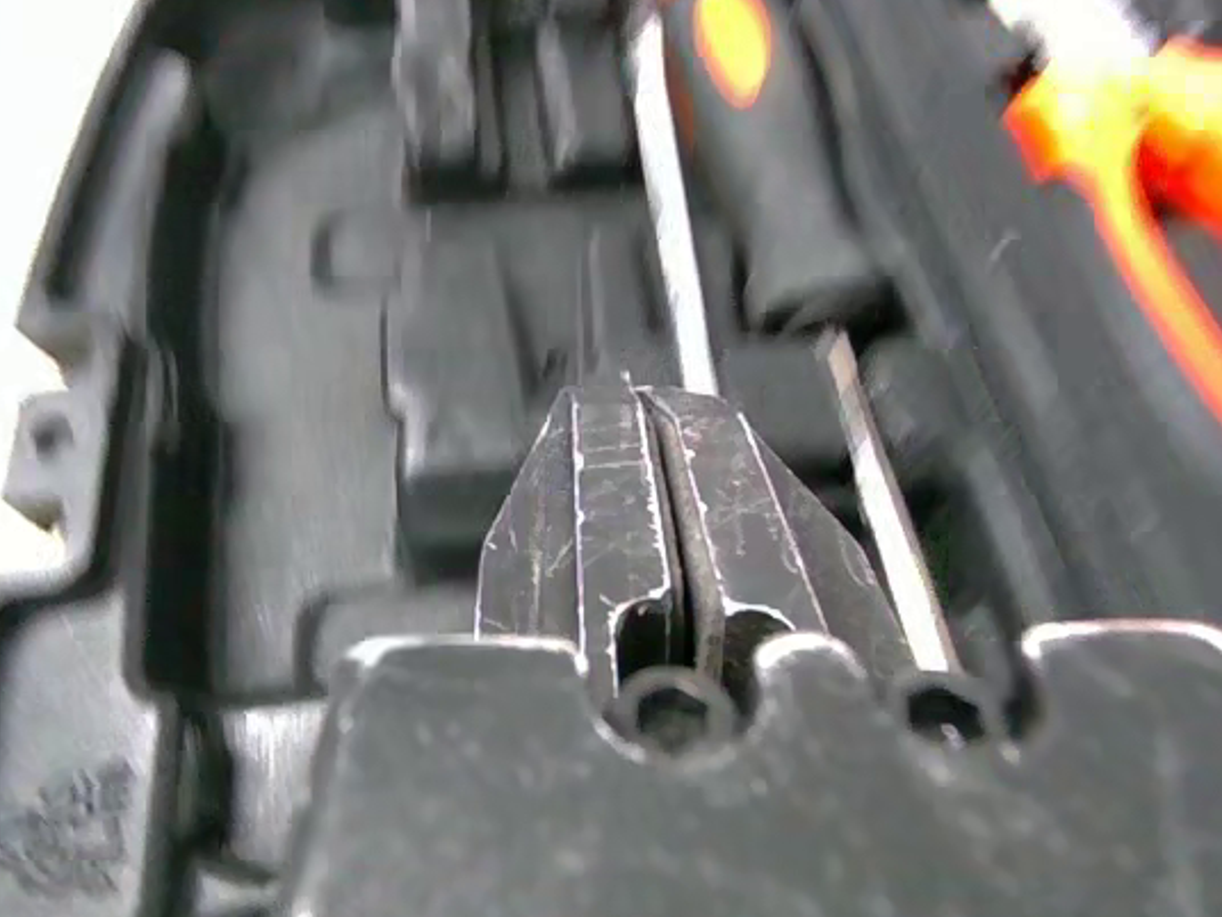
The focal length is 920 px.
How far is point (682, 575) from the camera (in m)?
0.07
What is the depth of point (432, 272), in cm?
14.6
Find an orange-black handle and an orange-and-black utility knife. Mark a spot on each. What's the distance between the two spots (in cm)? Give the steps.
Orange-black handle: at (748, 122), depth ≈ 16.0 cm
Orange-and-black utility knife: at (1147, 124), depth ≈ 15.9 cm
Difference in the image plane ≈ 7.0 cm
Depth difference = 16.0 - 15.9 = 0.1 cm
Straight-line distance = √(difference in the image plane² + depth difference²) = √(7.0² + 0.1²) = 7.0 cm
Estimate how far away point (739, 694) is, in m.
0.06
